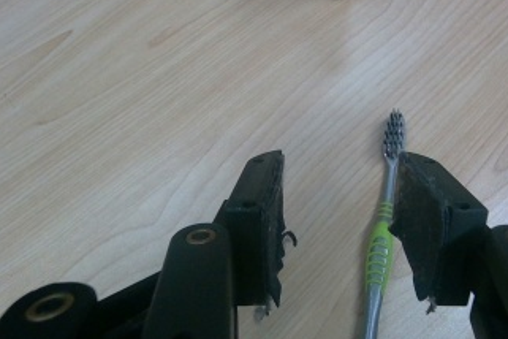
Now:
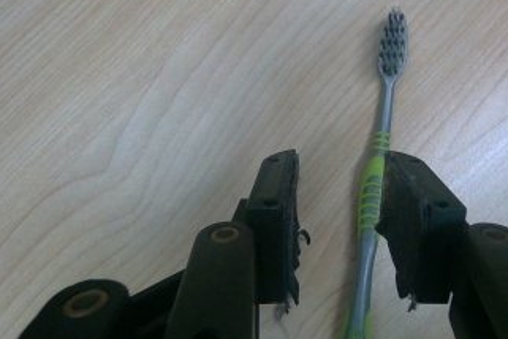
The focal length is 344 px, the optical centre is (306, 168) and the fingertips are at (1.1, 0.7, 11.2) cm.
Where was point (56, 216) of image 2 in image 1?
[106, 260]
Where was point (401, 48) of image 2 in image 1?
[400, 138]
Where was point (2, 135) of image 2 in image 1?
[78, 190]
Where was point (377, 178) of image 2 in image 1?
[382, 239]
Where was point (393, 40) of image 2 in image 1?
[394, 132]
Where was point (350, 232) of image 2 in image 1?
[358, 289]
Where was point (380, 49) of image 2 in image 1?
[384, 139]
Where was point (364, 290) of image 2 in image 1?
[371, 338]
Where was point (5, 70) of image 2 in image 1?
[92, 142]
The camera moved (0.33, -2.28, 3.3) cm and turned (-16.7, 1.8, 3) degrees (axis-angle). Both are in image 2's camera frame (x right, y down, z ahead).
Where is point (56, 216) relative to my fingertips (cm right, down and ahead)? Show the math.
Same point in image 1: (106, 260)
Lens distortion: small
With the camera's turn undone = (106, 260) rotated by (16.7, -1.8, -3) degrees = (102, 169)
Shift in y = 169 - 216 = -47 px
Pixels from centre = 169 - 168 = 1 px
Depth = (focal length * move down - pixels from centre * move ahead) / shift = (344 * (-2.28) - 1 * 3.3) / (-47) = (-784.32 - 3.3) / (-47) = -787.62 / (-47) = 16.8 cm
Right of the camera ≈ -12.4 cm
Down from the camera ≈ 2.3 cm
From the fingertips = (right, down, depth) - fingertips = (-12.4, 2.3, 16.8) - (1.1, 0.7, 11.2) = (-13.5, 1.6, 5.6) cm
Between the fingers? no
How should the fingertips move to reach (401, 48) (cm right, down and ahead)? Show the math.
Same point in image 1: (400, 138)
Lens distortion: small
With the camera's turn undone = (400, 138) rotated by (16.7, -1.8, -3) degrees = (390, 27)
Shift in y = 27 - 48 = -21 px
Pixels from centre = 27 - 168 = -141 px
Depth = (focal length * move down - pixels from centre * move ahead) / shift = (344 * (-2.28) - (-141) * 3.3) / (-21) = (-784.32 - (-465.3)) / (-21) = -319.02 / (-21) = 15.2 cm
Right of the camera = (x - centre x) * depth / focal length = (401 - 306) * 15.2 / 344 = 4.2 cm
Down from the camera = (y - centre y) * depth / focal length = (48 - 168) * 15.2 / 344 = -5.3 cm
From the fingertips = (right, down, depth) - fingertips = (4.2, -5.3, 15.2) - (1.1, 0.7, 11.2) = (3.1, -6.0, 4.0) cm
Between the fingers? no
